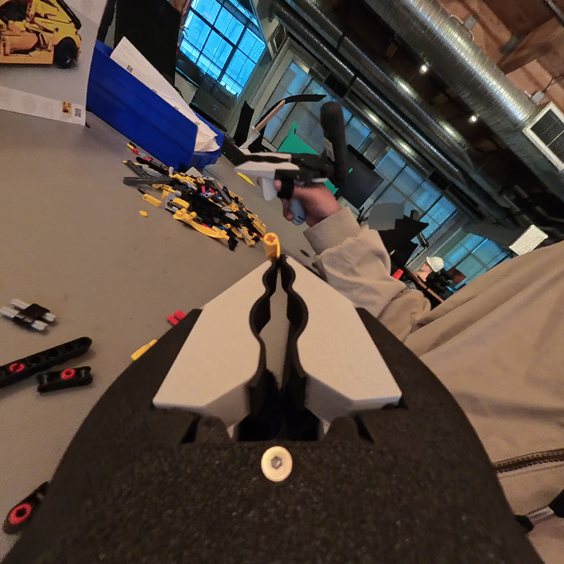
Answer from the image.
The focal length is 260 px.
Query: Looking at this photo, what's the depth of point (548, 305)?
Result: 26.3 centimeters
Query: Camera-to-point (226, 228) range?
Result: 44.0 centimeters
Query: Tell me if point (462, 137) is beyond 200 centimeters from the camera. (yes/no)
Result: yes
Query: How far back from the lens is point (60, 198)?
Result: 25.7 centimeters
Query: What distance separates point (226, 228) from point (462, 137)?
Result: 557.0 centimeters
